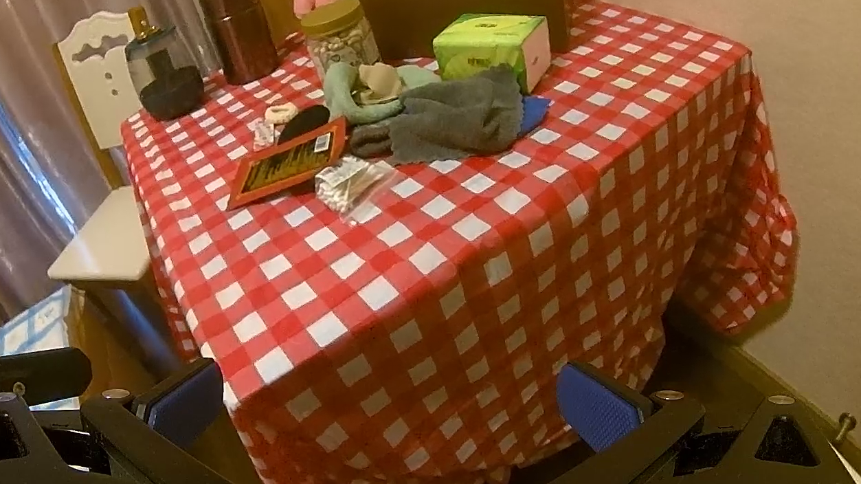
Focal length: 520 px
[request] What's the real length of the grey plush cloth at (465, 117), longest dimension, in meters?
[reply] 0.220 m
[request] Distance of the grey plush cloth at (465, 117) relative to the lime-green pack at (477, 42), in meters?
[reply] 0.143 m
